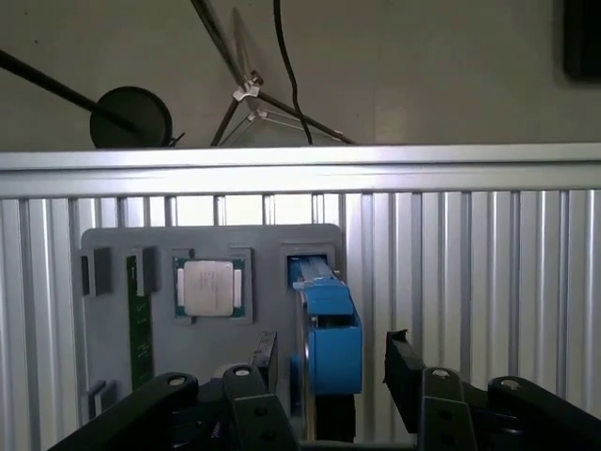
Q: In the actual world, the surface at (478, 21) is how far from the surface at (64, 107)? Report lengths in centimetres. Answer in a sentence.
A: Measured point to point, the surface at (478, 21) and the surface at (64, 107) are 126.3 cm apart.
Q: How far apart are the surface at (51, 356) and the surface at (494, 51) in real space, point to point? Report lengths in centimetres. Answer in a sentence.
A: The distance from the surface at (51, 356) to the surface at (494, 51) is 128.4 cm.
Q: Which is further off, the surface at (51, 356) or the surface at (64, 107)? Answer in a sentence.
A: Of the pair the surface at (51, 356) and the surface at (64, 107), the one farther out is the surface at (64, 107).
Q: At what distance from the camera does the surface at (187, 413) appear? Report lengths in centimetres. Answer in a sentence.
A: From the viewpoint of this photo, the surface at (187, 413) is 9.3 cm away.
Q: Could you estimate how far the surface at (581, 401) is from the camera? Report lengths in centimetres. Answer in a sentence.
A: The estimated depth of the surface at (581, 401) from the camera is 30.1 cm.
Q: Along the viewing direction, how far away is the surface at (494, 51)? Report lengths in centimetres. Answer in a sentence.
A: The camera is separated from the surface at (494, 51) by 109.3 cm.
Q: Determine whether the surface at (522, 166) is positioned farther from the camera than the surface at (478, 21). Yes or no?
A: no
